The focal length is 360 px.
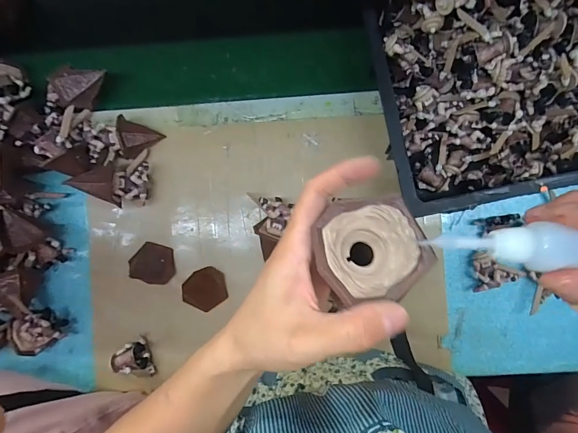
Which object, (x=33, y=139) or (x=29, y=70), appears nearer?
(x=33, y=139)

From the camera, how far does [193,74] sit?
598 millimetres

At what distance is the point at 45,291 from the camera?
59.2 centimetres

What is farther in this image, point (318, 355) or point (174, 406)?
point (174, 406)

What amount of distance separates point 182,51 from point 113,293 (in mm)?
397

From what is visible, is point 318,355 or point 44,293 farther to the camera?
point 44,293

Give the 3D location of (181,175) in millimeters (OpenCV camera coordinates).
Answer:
(-167, -64, 576)

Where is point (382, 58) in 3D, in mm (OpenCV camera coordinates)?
(122, -204, 455)

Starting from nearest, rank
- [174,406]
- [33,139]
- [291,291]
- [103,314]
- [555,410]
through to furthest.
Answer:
[291,291], [174,406], [33,139], [103,314], [555,410]

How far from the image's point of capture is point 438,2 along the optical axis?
0.42 meters

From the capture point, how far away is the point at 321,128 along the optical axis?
21.64 inches

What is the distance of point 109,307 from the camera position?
576 mm

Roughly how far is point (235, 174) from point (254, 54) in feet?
0.64

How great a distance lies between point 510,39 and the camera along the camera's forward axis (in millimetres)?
415

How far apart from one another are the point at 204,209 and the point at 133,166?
0.420ft

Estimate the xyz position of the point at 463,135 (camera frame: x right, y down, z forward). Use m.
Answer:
(0.238, -0.110, 0.472)

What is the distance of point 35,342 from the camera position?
569mm

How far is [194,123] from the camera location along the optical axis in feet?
1.90

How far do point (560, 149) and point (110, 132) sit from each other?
63.4 centimetres

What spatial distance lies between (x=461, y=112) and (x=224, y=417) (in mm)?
465

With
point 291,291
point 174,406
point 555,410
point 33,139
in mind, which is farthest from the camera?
point 555,410

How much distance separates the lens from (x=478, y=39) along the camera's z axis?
1.388 ft

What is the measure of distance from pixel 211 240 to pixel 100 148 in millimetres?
214
